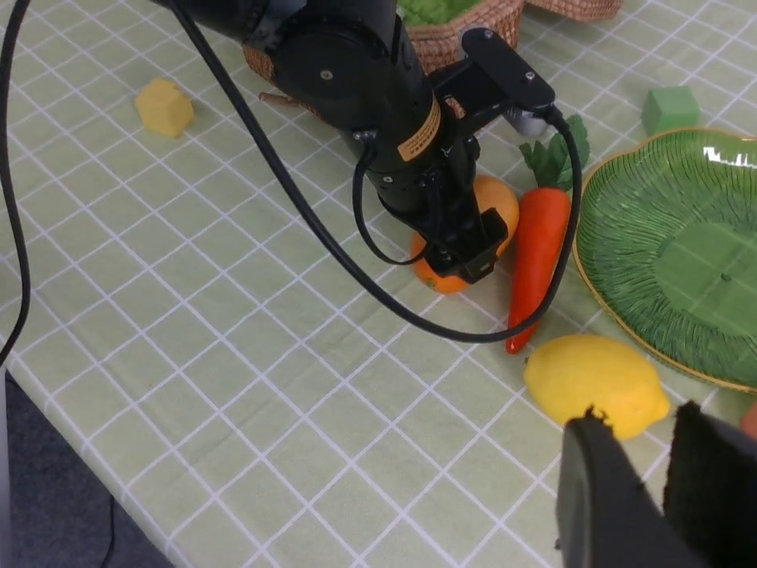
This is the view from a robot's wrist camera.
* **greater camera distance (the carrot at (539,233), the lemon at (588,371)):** carrot
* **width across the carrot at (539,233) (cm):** 3
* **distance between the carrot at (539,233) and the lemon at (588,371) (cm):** 14
